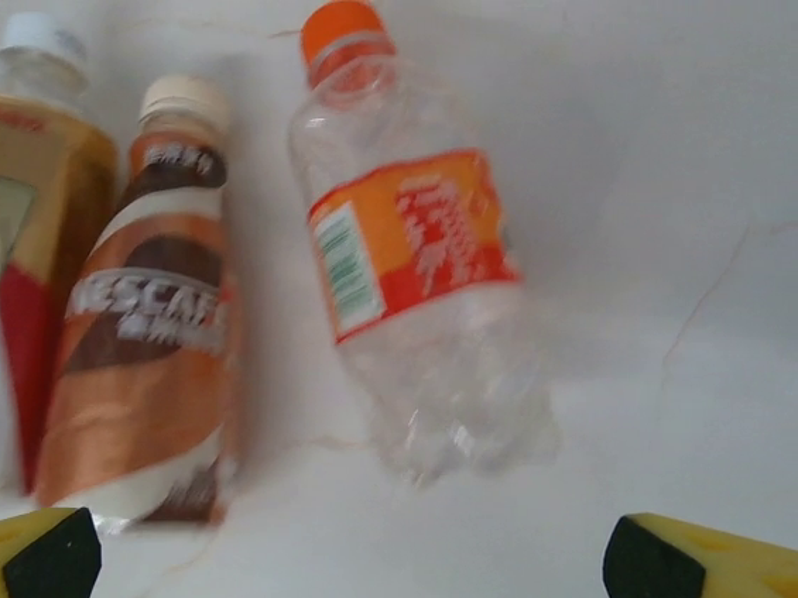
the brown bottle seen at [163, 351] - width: 5.3cm
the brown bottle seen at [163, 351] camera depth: 16.2cm
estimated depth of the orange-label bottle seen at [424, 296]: 14.1cm
